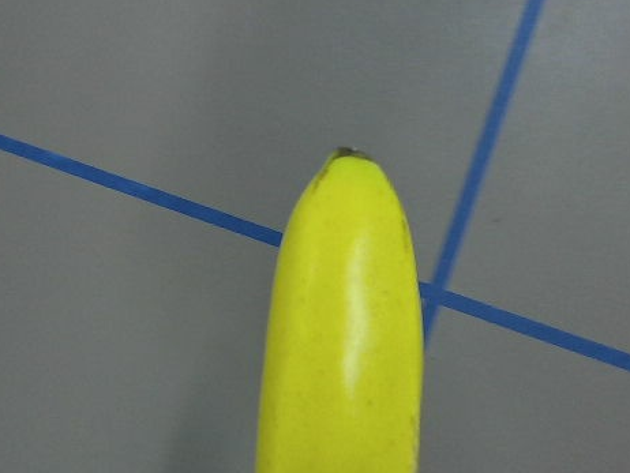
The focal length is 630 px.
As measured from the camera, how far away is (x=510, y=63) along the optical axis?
15.99 inches

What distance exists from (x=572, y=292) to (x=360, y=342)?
0.30 metres

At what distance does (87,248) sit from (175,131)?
0.10 meters

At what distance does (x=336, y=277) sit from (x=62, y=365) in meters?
0.34

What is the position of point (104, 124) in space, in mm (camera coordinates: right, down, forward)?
(-143, -76, 423)

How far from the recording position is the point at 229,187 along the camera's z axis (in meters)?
0.41

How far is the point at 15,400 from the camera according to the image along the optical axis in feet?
1.37

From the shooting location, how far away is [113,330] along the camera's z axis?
1.366ft

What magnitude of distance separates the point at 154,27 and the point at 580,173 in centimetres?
28.9

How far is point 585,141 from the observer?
0.40 meters

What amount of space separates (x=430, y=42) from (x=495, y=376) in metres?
0.21

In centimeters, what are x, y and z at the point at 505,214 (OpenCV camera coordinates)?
(11.8, -1.3, 40.3)

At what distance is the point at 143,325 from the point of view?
415 millimetres

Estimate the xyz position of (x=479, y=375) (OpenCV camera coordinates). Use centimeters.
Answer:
(10.2, 8.7, 39.9)

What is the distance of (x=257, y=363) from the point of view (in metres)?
0.41

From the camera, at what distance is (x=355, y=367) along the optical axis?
13.6 centimetres

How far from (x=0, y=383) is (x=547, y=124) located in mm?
400

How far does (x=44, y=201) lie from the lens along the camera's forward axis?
423mm
